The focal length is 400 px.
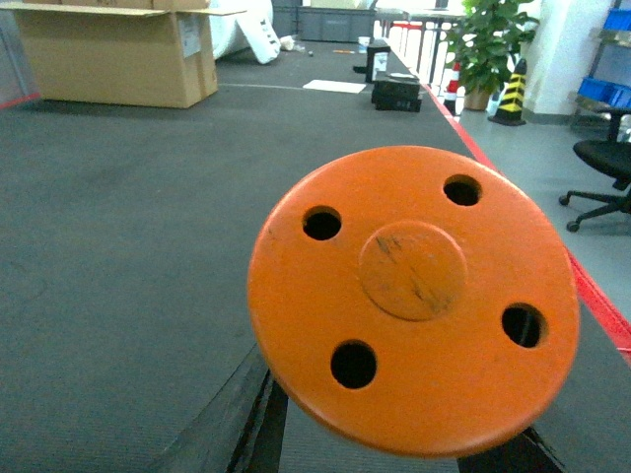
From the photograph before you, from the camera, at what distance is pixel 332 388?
0.244ft

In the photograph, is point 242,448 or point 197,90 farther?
point 197,90

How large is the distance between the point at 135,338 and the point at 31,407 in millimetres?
98

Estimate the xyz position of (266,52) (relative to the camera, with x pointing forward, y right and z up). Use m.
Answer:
(1.842, -0.262, 0.903)

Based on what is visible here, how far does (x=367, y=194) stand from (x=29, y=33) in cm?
140.8

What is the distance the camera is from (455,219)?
68mm

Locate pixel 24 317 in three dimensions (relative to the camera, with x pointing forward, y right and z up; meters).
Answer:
(0.420, -0.317, -0.076)

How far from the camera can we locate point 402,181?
0.070 metres

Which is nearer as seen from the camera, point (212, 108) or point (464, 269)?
point (464, 269)

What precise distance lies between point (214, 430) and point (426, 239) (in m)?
0.048

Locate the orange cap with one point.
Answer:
(414, 297)

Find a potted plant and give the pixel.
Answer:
(488, 44)

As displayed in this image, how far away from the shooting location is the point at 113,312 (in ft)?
1.416

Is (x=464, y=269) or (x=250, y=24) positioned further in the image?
(x=250, y=24)

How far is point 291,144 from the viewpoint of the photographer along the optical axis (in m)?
0.933

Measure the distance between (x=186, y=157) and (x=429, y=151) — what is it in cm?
84.4

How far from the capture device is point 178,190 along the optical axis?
2.296 feet

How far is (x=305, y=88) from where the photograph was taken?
1.447 metres

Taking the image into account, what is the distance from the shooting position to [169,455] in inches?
2.49
